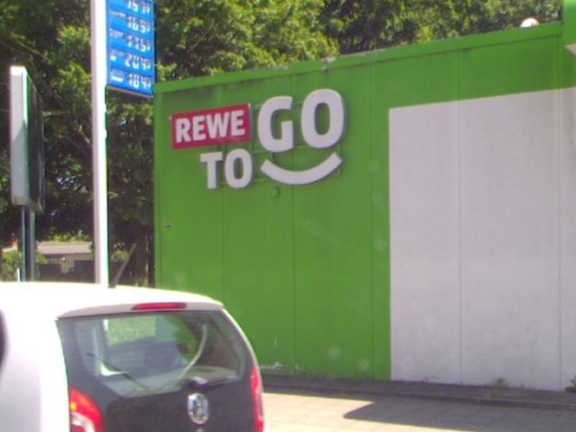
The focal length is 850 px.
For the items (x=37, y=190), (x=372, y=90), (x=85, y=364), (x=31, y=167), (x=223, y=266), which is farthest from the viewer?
(x=37, y=190)

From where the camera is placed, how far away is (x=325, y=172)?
33.8 ft

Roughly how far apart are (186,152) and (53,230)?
17883 mm

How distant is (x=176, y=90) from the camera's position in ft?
38.6

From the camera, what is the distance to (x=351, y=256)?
10.2 m

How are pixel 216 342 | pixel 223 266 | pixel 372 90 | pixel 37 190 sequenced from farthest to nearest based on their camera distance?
pixel 37 190 → pixel 223 266 → pixel 372 90 → pixel 216 342

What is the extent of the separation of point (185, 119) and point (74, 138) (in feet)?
56.1

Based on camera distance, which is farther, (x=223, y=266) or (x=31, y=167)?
(x=31, y=167)

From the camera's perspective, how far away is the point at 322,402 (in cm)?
903

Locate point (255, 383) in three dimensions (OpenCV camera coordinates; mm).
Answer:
(-155, 790, 4113)

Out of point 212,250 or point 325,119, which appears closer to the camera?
point 325,119

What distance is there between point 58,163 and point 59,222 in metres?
2.64

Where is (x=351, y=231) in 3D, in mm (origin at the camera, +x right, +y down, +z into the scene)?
(766, 189, 10205)

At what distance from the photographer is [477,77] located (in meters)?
9.46

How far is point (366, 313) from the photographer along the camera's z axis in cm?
1005

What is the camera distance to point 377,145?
1006 centimetres

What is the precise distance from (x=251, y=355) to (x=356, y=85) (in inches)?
255

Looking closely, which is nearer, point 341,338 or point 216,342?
point 216,342

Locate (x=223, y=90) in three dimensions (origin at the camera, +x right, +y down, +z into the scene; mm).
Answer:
(-853, -1578, 11339)

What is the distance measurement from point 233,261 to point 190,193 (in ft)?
3.64

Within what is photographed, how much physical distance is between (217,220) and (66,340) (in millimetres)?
7986

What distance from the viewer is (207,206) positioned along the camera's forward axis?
11.4m

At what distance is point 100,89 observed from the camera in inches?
620
